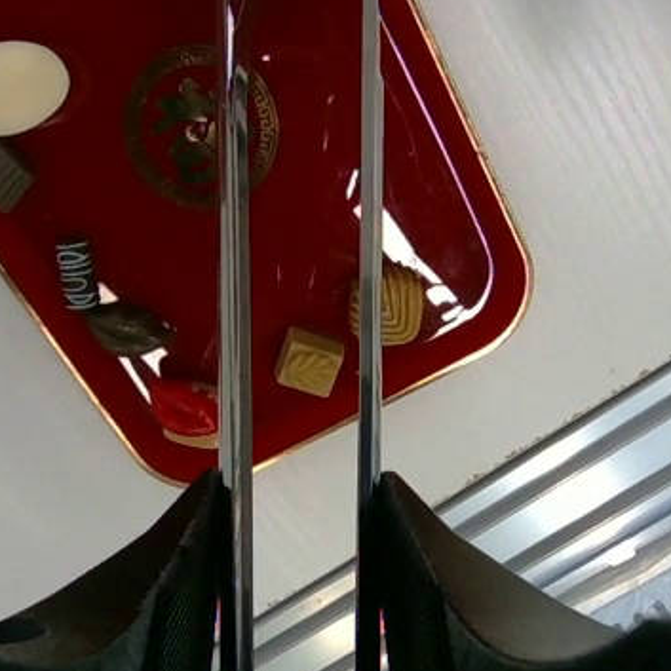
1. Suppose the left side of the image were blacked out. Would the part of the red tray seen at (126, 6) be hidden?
Yes
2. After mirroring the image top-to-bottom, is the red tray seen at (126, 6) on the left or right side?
Left
